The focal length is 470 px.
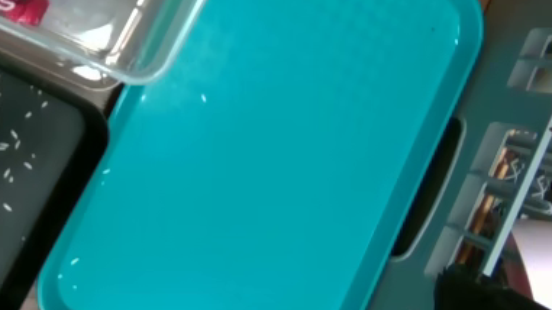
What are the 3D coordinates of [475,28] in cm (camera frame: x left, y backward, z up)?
(-19.4, -48.0, 12.5)

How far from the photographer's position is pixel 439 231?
463 millimetres

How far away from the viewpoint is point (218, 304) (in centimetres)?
41.6

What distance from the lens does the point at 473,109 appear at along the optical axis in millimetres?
479

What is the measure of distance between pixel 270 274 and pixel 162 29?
25.3 centimetres

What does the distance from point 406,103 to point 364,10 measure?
0.103 metres

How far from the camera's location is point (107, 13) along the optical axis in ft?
1.026

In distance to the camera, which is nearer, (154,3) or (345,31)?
(154,3)

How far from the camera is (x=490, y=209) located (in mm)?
446

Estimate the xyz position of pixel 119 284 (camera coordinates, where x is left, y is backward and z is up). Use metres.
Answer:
(0.124, -0.367, -0.102)

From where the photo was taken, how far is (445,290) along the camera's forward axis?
0.100 meters

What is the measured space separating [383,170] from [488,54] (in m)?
0.156

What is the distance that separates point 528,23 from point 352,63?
0.582 ft

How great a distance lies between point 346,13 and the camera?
0.417 metres

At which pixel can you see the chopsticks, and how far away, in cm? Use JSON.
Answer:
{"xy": [493, 200], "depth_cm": 44.4}

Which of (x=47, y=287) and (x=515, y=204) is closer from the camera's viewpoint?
(x=47, y=287)

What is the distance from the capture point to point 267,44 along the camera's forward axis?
0.385m

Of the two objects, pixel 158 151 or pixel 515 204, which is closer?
pixel 158 151
